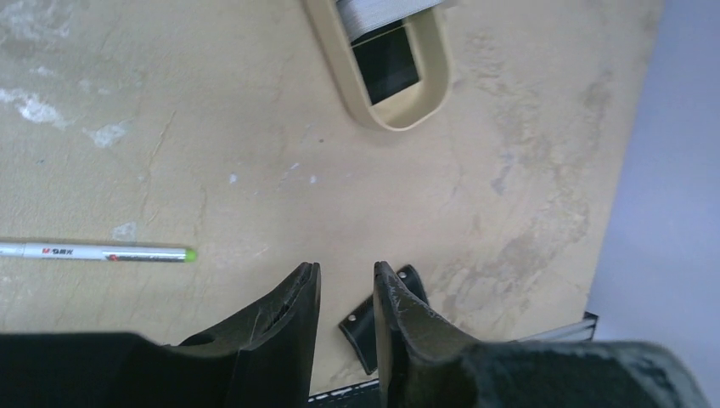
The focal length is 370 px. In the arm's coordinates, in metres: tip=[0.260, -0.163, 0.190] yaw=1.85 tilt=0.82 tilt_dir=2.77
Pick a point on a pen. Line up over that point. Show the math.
Pen: at (21, 250)
Where the gripper would land: (233, 199)
Offset right in the picture ≈ -0.132 m
Offset up in the picture ≈ -0.017 m
Picture right, in the arm's axes = (cos(yaw), sin(yaw)) = (cos(1.85), sin(1.85)) = (-0.276, 0.961)
Picture up, in the arm's axes = (-sin(yaw), cos(yaw)) = (-0.961, -0.276)
Move = offset right × picture right + offset up × picture up = -0.132 × (-0.276, 0.961) + (-0.017) × (-0.961, -0.276) = (0.053, -0.122) m
Target = tip + move = (0.260, -0.163) + (0.053, -0.122) = (0.313, -0.285) m
Length of the move = √(0.053² + (-0.122)²) = 0.133 m
Lined up before moving (within 0.02 m)? 0.133 ≥ 0.02, so no
